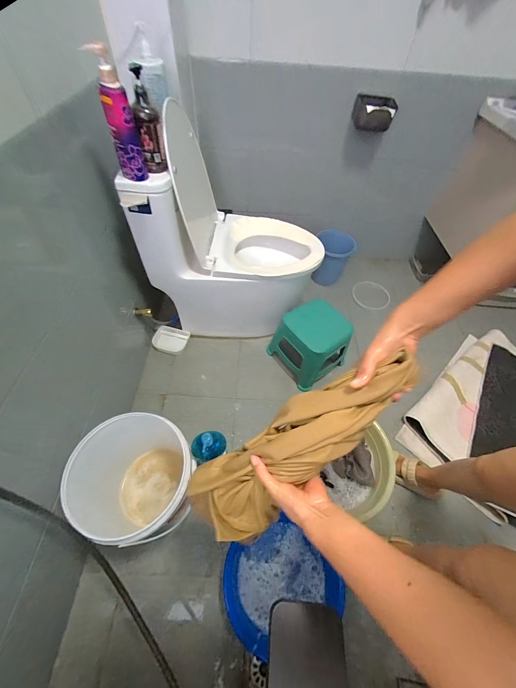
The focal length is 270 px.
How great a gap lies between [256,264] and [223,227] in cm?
21.5

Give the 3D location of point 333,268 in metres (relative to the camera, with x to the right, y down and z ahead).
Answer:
(0.394, -0.391, 1.405)

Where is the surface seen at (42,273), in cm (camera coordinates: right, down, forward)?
(-73.4, -24.0, 92.2)

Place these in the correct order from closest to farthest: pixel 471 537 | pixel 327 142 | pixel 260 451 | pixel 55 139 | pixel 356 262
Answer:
pixel 260 451 < pixel 55 139 < pixel 471 537 < pixel 327 142 < pixel 356 262

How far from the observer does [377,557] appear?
289 millimetres

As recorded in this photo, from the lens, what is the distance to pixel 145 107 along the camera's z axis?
2.018ft

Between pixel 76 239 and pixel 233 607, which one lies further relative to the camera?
pixel 76 239

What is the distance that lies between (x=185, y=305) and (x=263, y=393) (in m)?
0.49

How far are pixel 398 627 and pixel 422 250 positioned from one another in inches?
61.93

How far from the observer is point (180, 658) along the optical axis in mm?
710

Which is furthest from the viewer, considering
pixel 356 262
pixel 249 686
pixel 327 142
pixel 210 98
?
pixel 356 262

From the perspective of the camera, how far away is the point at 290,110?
1.08m

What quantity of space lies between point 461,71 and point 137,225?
1281 mm

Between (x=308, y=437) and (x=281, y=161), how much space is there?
137.7 cm

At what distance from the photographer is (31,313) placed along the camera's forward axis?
984 millimetres

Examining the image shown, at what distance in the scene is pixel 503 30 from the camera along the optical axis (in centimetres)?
89.3

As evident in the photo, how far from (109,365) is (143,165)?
0.89m

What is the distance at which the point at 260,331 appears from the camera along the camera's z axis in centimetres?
127.8

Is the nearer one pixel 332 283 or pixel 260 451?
pixel 260 451

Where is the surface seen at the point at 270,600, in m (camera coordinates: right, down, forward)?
(0.036, 0.726, 0.765)

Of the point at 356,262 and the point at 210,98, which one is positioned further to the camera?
the point at 356,262

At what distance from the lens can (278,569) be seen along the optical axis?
0.82m

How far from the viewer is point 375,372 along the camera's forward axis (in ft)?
1.24
